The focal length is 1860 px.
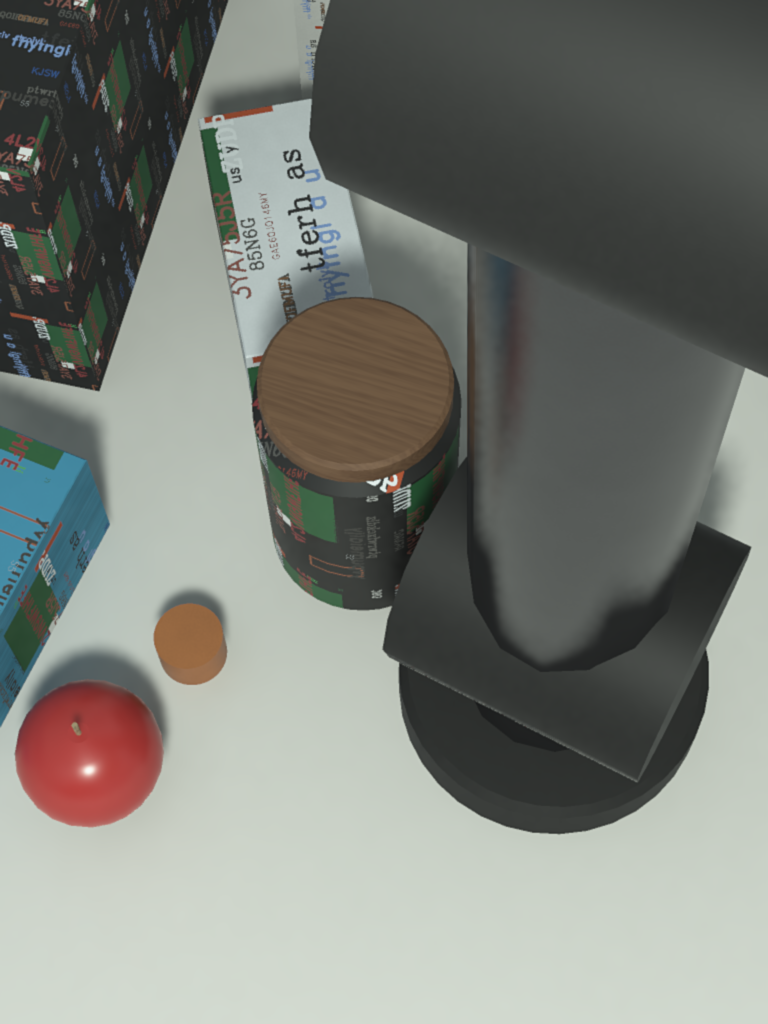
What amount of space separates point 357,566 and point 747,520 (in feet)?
0.660

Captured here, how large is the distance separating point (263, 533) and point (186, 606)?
0.061 m

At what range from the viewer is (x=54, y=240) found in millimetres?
810

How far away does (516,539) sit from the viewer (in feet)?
1.990

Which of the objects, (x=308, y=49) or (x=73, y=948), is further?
(x=308, y=49)

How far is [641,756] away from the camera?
2.369 ft

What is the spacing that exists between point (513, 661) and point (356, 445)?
0.351 ft

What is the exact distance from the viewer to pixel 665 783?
832 mm

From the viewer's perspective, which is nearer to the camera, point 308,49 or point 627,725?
point 627,725

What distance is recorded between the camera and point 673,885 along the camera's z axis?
0.826m

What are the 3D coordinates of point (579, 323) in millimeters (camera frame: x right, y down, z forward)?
(47, -45, 449)

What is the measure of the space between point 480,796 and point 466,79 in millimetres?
483

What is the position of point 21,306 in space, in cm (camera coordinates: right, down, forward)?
(-16.9, -9.6, 86.7)

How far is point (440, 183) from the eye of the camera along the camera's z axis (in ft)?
1.305

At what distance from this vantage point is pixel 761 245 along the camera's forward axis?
0.367 metres

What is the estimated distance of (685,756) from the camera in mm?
836

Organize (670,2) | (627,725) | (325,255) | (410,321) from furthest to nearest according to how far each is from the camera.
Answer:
(325,255) → (410,321) → (627,725) → (670,2)

